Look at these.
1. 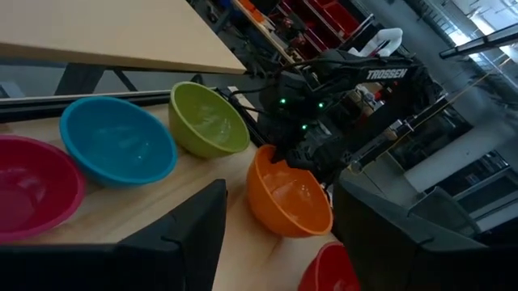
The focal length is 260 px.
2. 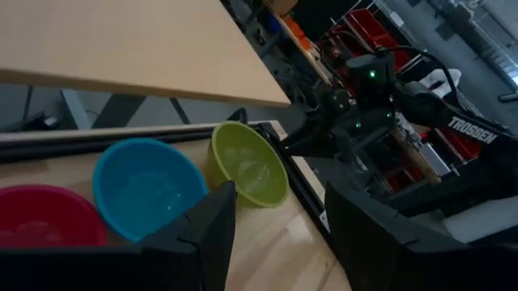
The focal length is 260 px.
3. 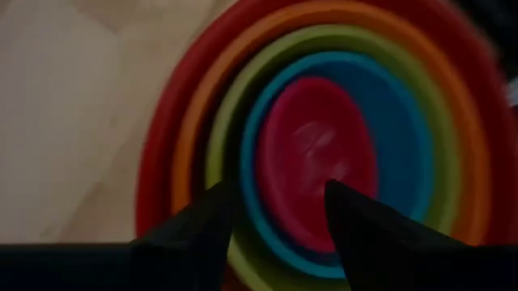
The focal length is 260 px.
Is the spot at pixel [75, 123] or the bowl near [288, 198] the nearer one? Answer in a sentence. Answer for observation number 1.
Comparing the spot at pixel [75, 123] and the bowl near [288, 198], the smaller distance from the camera belongs to the spot at pixel [75, 123].
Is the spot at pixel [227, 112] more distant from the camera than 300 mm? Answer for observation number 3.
no
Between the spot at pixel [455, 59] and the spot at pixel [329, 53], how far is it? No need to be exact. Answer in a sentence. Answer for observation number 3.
The distance separating the spot at pixel [329, 53] and the spot at pixel [455, 59] is roughly 97 mm.
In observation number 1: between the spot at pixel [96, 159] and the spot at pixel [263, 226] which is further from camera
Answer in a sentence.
Between the spot at pixel [96, 159] and the spot at pixel [263, 226], the more distant from the lens is the spot at pixel [263, 226].
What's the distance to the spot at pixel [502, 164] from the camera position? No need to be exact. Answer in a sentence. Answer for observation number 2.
Judging by eye, the spot at pixel [502, 164] is 472 mm from the camera.
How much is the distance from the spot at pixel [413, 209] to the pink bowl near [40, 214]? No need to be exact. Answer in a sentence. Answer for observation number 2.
The distance from the spot at pixel [413, 209] to the pink bowl near [40, 214] is 643 mm.
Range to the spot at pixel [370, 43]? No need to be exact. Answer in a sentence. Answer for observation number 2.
Along the camera's viewing axis, the spot at pixel [370, 43] is 4342 mm out.
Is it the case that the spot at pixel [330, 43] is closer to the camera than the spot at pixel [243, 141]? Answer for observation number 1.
no
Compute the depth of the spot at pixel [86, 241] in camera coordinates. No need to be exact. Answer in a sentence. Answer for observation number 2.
The z-distance from the camera to the spot at pixel [86, 241] is 264 mm.
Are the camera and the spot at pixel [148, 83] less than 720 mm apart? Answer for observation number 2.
yes
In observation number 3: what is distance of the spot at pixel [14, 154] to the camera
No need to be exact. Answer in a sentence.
The camera is separated from the spot at pixel [14, 154] by 185 mm.
